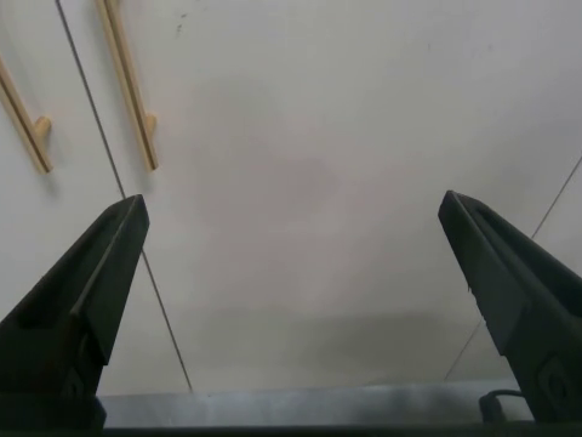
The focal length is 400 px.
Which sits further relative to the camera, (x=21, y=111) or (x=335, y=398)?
(x=335, y=398)

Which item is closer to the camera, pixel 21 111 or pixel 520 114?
pixel 21 111

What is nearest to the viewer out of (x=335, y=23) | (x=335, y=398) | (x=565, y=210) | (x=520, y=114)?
(x=335, y=23)

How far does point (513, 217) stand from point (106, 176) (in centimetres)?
38.7

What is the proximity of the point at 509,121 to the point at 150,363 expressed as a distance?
0.538m

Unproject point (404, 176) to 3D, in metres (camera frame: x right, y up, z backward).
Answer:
(0.098, 0.037, -0.352)

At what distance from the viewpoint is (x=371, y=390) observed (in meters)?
0.758

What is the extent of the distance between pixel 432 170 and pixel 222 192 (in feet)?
0.603

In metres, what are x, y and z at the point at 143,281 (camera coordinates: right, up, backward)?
(-0.164, -0.069, -0.425)

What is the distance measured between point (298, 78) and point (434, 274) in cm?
29.2

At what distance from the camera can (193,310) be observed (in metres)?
0.472

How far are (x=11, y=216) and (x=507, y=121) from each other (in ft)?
1.420

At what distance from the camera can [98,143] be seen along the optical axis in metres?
0.297

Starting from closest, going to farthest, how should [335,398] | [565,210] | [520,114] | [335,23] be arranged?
[335,23], [520,114], [565,210], [335,398]

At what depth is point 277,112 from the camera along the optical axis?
0.295m

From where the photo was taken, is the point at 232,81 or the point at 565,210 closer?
the point at 232,81

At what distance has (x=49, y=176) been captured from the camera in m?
0.314

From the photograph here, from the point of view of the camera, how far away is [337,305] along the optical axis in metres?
0.491

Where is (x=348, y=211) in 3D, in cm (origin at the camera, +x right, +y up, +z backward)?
(5.3, 0.6, -37.6)

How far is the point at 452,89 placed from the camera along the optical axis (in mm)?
297

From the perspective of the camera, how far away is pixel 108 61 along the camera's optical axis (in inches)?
9.97

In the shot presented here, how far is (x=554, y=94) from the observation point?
310mm

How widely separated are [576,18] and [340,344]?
447 millimetres
